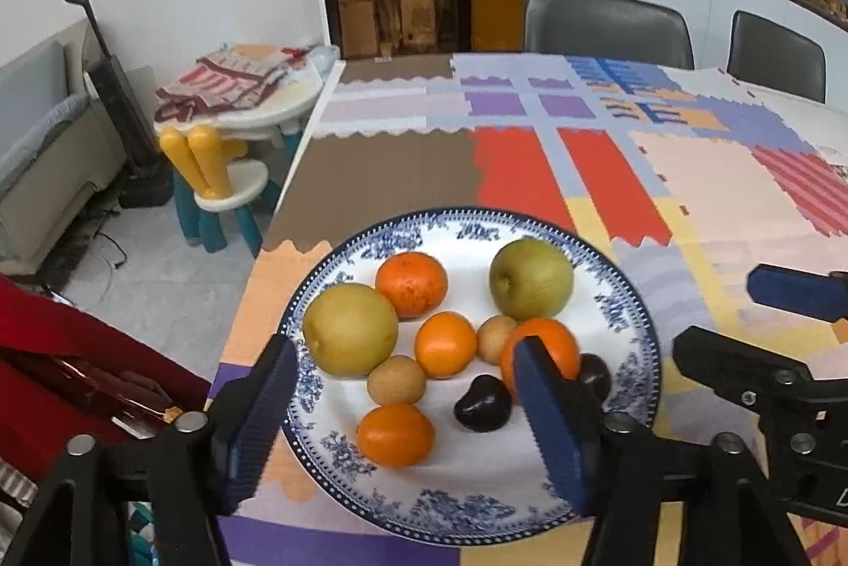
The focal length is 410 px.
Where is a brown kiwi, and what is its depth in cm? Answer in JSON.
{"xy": [397, 379], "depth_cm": 18.4}
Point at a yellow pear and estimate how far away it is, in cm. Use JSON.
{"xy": [350, 331], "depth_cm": 18.6}
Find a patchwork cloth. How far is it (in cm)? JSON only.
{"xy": [709, 185], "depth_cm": 32.1}
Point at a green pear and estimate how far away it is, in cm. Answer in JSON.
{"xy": [531, 280], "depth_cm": 20.1}
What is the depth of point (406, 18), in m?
1.178
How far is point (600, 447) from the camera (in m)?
0.067
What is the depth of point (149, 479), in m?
0.053
